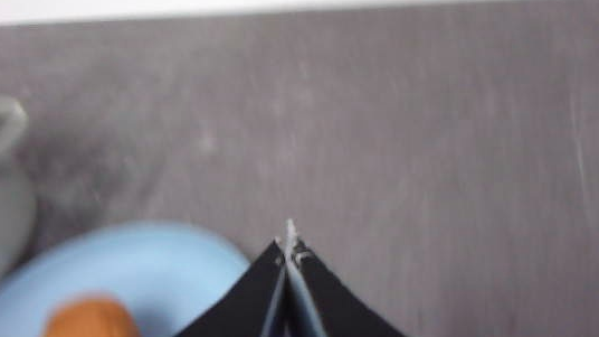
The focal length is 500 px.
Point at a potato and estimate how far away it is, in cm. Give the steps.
Location: (91, 325)
Opposite edges: (47, 323), (133, 320)
Span in pixels = sqrt((133 - 47)^2 + (323 - 320)^2) = 86 px
Actual span: about 4.6 cm
Distance from the camera = focal length * actual span / span in pixels = 500 * 4.6 / 86 = 26.7 cm
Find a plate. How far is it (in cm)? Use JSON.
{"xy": [146, 262], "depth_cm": 36.5}
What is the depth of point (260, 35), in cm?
67.9
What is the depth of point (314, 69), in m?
0.582
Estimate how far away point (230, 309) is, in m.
0.090
